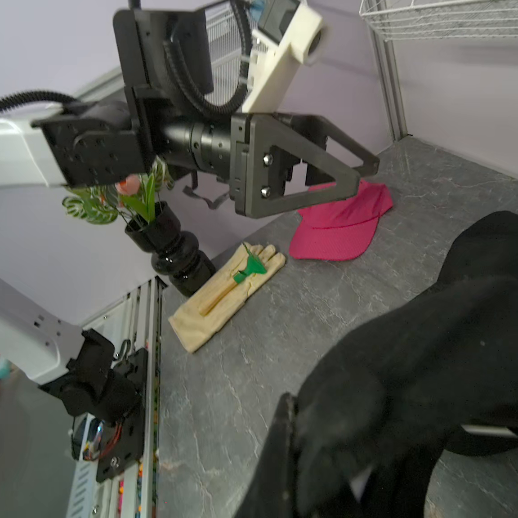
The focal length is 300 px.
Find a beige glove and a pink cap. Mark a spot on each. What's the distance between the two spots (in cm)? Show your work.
Beige glove: at (195, 328), depth: about 58.3 cm
Pink cap: at (336, 230), depth: about 58.5 cm
Offset in the image plane: about 32.4 cm
Depth offset = 58.5 - 58.3 = 0.2 cm
Distance = sqrt(offset in the image plane^2 + depth offset^2) = sqrt(32.4^2 + 0.2^2) = 32.4 cm
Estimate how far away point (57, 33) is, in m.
0.502
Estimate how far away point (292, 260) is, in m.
0.615
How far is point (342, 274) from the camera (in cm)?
53.6
